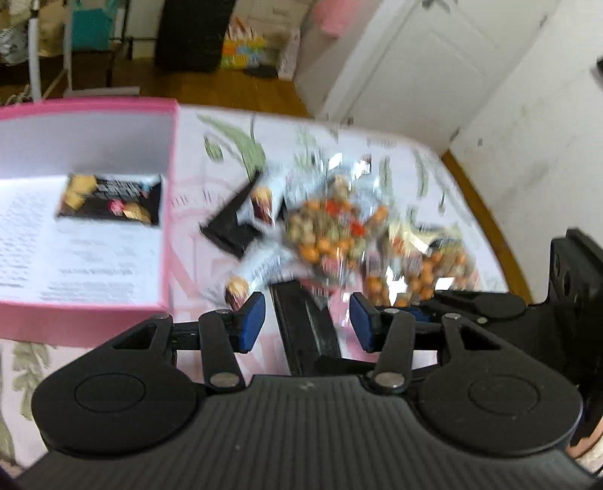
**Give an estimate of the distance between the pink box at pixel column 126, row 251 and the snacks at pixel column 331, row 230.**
Around 22.4 cm.

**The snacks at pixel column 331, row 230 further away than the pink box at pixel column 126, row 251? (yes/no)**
yes

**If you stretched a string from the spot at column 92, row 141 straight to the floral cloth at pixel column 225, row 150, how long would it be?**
Looks like 18.5 cm.

